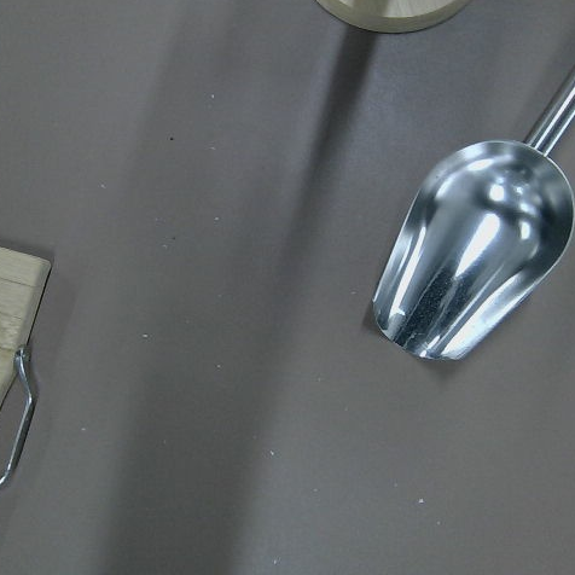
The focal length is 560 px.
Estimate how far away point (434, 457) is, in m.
0.373
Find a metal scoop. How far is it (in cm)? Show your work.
Location: (487, 227)
Endpoints: (467, 147), (567, 241)
Apparent size = √((567 - 467)² + (241 - 147)²) = 137 px
Physical size ≈ 8.5 cm
Distance = focal length · physical size / apparent size = 560 · 8.5 / 137 = 34.7 cm
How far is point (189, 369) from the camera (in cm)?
38.5
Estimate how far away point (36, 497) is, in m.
0.377
